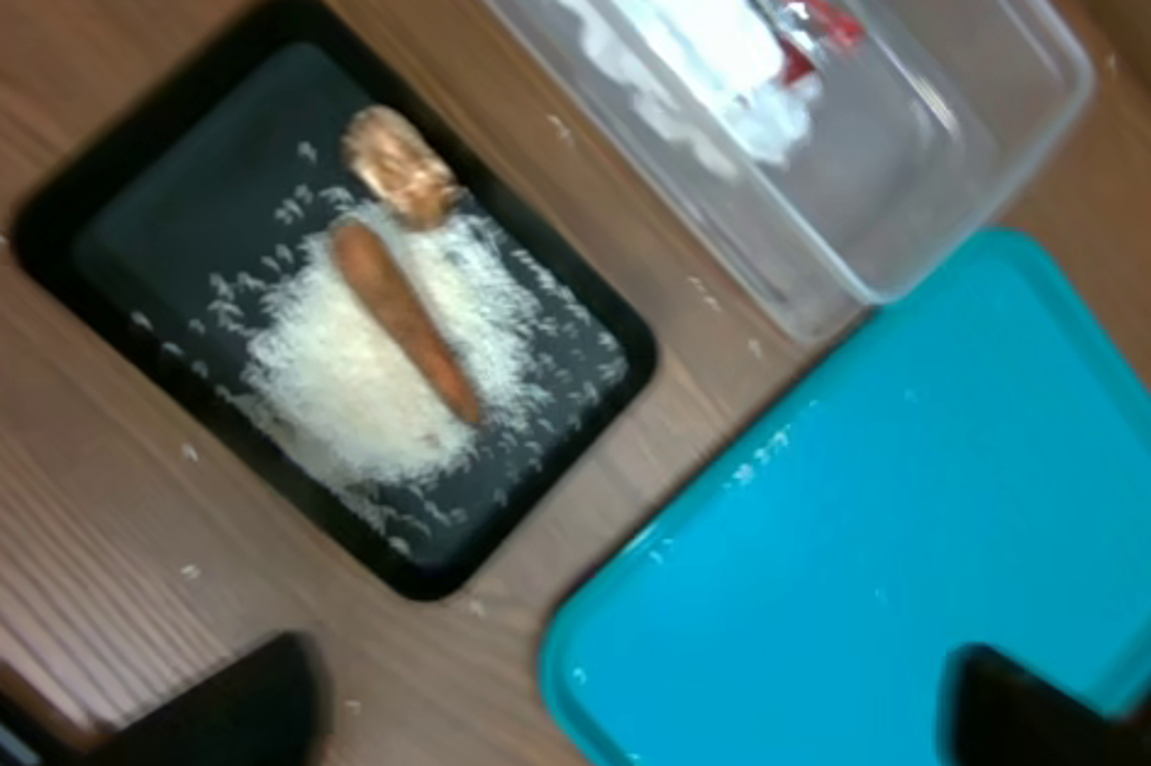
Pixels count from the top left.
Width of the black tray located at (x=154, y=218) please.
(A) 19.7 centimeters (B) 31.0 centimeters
A
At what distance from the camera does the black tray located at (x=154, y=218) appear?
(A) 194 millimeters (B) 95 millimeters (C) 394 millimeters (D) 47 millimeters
C
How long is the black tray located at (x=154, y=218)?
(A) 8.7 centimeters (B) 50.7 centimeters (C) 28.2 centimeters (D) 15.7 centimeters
C
